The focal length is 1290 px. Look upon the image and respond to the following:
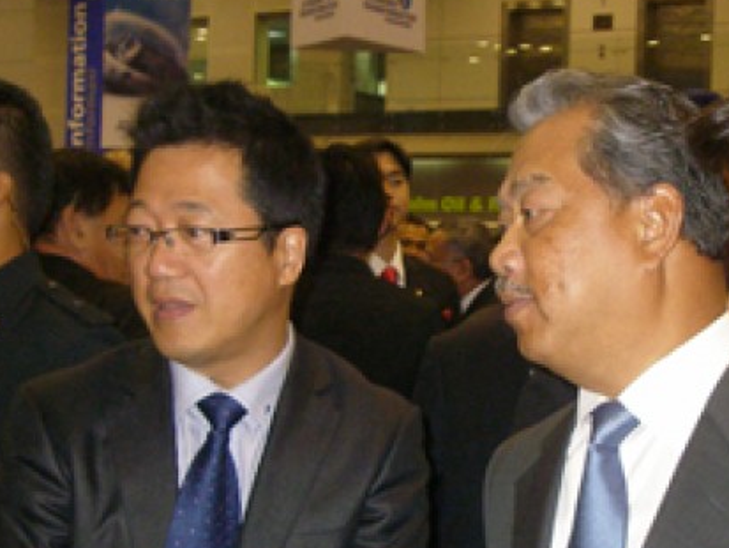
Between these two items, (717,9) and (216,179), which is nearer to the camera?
(216,179)

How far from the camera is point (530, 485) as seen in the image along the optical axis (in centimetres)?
229

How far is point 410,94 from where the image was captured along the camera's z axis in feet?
60.2

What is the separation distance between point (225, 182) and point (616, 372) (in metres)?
0.89

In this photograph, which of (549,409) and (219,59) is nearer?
(549,409)

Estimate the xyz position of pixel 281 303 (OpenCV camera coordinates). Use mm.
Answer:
(-168, 60, 2648)

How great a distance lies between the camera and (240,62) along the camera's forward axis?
20.7 meters

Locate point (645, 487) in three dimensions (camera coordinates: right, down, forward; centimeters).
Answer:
(46, 35, 206)

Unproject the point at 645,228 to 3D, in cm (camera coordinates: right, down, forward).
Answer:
(49, -8, 222)

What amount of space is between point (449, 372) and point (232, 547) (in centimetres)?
121

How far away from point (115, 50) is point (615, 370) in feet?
31.7

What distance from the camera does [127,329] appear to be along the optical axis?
12.9 ft

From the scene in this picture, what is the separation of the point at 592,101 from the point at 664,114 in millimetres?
133

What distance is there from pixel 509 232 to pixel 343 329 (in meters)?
1.92

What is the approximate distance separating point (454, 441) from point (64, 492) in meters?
1.28

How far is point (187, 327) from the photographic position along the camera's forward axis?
2490 millimetres

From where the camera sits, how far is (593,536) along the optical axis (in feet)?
6.41

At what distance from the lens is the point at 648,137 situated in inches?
88.6

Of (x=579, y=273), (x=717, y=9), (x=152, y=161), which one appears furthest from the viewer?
(x=717, y=9)

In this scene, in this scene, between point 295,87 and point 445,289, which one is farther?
point 295,87

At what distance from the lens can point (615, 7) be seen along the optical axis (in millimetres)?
17999

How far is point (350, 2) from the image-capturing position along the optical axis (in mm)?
10274

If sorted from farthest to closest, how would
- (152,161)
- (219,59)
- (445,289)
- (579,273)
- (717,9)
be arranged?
(219,59) > (717,9) > (445,289) > (152,161) > (579,273)
